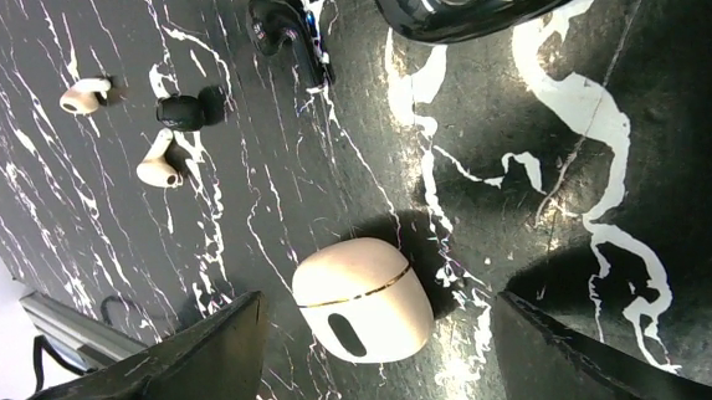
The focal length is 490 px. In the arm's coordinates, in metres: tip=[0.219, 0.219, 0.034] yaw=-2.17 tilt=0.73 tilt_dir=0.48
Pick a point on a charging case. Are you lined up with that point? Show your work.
Charging case: pixel (360, 298)
Spot straight below the gripper: (389, 293)
Gap right in the image ≈ -0.008 m
Gap up in the image ≈ -0.003 m
Image right, in the arm's axes = (cos(yaw), sin(yaw)) = (cos(-2.17), sin(-2.17)) = (-0.564, -0.826)
Image up, in the arm's axes = (-sin(yaw), cos(yaw)) = (0.826, -0.564)
Move = gap right * image right + gap up * image up = -0.008 * (-0.564, -0.826) + (-0.003) * (0.826, -0.564) = (0.002, 0.008) m
Goal = tip + move = (0.219, 0.219) + (0.002, 0.008) = (0.221, 0.227) m
Length of the move = sqrt(0.002^2 + 0.008^2) = 0.008 m
Lined up (within 0.02 m)? 0.008 < 0.02, so yes
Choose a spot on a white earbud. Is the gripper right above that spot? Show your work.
White earbud: pixel (80, 100)
Spot straight below the gripper: (389, 293)
Gap right in the image ≈ -0.192 m
Gap up in the image ≈ 0.031 m
Image right, in the arm's axes = (cos(yaw), sin(yaw)) = (cos(-2.17), sin(-2.17)) = (-0.564, -0.826)
Image up, in the arm's axes = (-sin(yaw), cos(yaw)) = (0.826, -0.564)
Move = gap right * image right + gap up * image up = -0.192 * (-0.564, -0.826) + 0.031 * (0.826, -0.564) = (0.134, 0.141) m
Goal = tip + move = (0.219, 0.219) + (0.134, 0.141) = (0.353, 0.360) m
Length of the move = sqrt(0.134^2 + 0.141^2) = 0.195 m
Lined up (within 0.02 m)? 0.195 >= 0.02, so no
